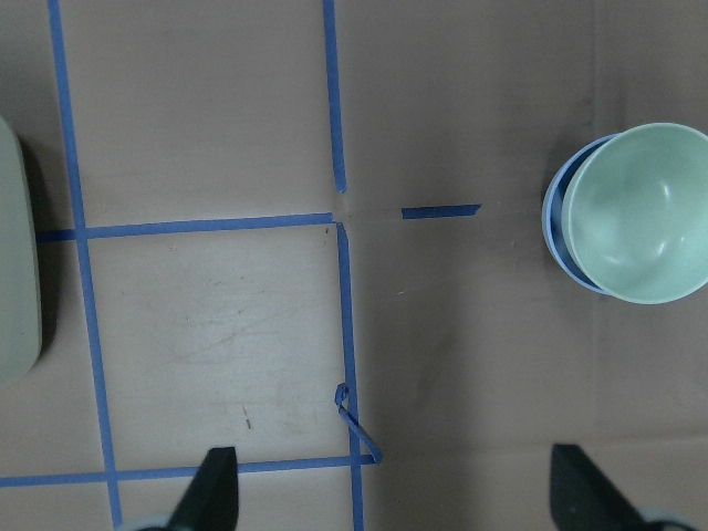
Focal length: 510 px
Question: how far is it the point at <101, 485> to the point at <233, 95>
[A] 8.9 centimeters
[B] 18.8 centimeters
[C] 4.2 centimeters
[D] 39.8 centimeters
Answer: D

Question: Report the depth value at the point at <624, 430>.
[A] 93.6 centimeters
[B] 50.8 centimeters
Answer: B

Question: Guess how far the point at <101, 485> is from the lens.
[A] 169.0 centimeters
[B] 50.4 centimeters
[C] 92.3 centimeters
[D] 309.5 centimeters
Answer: B

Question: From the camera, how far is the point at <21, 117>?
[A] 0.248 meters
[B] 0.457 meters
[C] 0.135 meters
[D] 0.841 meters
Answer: B

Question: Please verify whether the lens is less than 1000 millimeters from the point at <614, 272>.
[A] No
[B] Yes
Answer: B

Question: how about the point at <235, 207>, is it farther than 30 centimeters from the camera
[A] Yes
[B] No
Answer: A

